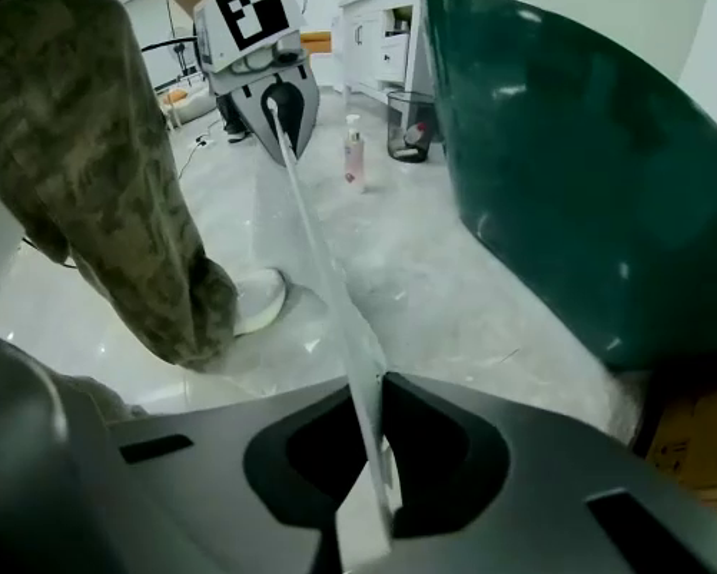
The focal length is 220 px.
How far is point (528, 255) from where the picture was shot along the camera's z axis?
1.511 ft

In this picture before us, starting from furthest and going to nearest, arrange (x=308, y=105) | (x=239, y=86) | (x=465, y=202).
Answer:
(x=465, y=202), (x=308, y=105), (x=239, y=86)

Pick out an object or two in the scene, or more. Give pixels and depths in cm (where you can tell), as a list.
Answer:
- dark green bathtub [597,169]
- mat [324,271]
- bin [410,128]: 80.1 cm
- small bottle [354,149]: 62.7 cm

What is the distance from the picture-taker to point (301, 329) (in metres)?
0.497

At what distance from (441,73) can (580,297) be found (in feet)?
2.160

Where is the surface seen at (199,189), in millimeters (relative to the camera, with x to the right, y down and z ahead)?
(-734, -425, 829)

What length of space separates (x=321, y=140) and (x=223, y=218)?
688mm

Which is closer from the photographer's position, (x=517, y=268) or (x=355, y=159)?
(x=517, y=268)

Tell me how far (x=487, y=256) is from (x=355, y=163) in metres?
0.527

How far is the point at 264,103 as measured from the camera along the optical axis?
7.46 inches

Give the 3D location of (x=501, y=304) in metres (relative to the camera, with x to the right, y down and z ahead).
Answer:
(0.376, 0.051, 0.503)

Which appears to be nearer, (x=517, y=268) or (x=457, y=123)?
(x=457, y=123)

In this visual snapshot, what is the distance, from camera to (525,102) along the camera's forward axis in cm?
25.1

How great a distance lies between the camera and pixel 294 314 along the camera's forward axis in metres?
0.518

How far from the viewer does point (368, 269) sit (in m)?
0.575

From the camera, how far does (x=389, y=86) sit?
878 millimetres

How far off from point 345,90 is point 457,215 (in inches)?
61.58

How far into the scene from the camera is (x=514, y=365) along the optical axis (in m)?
0.419
